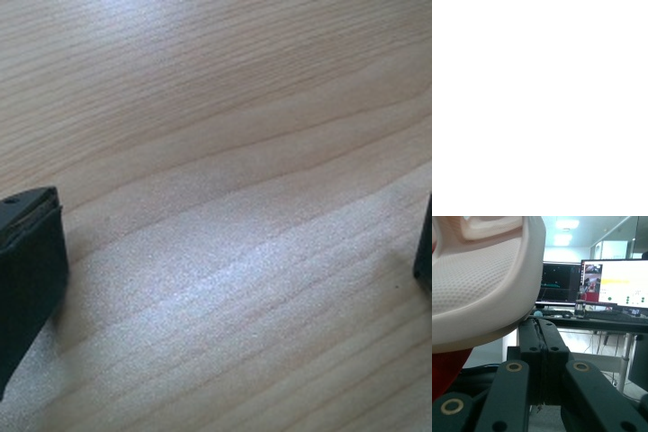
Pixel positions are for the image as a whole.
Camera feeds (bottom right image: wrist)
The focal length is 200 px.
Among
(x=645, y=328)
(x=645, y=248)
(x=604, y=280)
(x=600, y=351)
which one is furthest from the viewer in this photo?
(x=645, y=248)

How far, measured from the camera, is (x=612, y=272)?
5.162 feet

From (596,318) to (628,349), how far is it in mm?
452

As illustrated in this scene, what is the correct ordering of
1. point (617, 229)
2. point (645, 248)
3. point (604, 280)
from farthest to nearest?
point (617, 229) → point (645, 248) → point (604, 280)

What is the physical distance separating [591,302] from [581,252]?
10.619ft

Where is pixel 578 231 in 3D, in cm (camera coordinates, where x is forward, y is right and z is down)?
(447.4, 84.1, -206.2)

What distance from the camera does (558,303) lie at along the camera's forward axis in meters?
1.690

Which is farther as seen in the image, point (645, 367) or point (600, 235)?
point (600, 235)

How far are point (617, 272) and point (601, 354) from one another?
2.421 feet

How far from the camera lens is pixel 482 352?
1738 mm

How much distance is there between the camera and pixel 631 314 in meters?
1.589

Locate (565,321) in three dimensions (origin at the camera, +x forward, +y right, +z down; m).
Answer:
(1.061, 0.133, -0.012)

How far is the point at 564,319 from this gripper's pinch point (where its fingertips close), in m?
0.960

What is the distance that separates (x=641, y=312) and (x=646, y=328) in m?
0.602

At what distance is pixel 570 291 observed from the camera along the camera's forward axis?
167.7 cm

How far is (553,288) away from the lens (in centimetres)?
165.4

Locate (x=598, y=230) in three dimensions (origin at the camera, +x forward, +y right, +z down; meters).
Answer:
(4.492, 1.293, -2.069)

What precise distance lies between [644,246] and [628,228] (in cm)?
60.5

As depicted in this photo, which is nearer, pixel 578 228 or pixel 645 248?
pixel 645 248

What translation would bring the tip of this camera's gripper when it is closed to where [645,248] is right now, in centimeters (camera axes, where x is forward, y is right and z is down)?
(385.2, 200.8, -144.4)

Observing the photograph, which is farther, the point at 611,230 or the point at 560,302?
the point at 611,230

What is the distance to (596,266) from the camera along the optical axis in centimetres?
160.9

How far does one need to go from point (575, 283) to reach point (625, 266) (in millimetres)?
375

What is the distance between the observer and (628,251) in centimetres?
436.2

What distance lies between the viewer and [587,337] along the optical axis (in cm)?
233.4

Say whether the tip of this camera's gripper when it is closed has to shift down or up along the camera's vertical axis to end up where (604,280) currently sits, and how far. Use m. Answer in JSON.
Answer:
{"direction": "up", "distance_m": 0.351}
